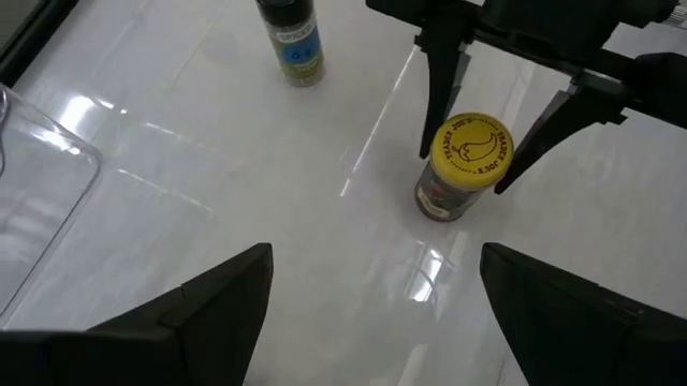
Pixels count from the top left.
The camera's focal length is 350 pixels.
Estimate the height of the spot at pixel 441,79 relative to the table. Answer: 12.6cm
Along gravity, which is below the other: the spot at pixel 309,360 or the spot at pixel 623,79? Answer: the spot at pixel 309,360
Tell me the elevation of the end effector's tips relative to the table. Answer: 20.0cm
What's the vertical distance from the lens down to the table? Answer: 31.1cm
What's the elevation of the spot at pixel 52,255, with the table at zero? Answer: 0.0cm
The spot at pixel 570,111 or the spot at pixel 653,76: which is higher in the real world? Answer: the spot at pixel 653,76
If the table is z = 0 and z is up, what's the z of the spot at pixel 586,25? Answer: 19.3cm
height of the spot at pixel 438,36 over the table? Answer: 14.4cm
